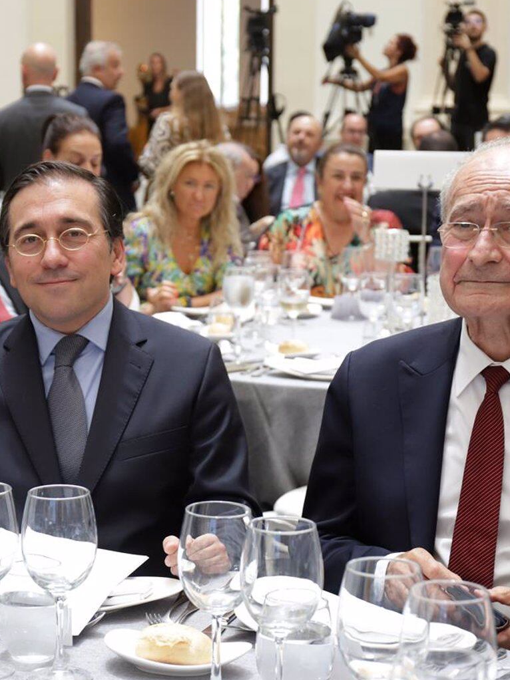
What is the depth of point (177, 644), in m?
1.44
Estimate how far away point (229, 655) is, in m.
1.44
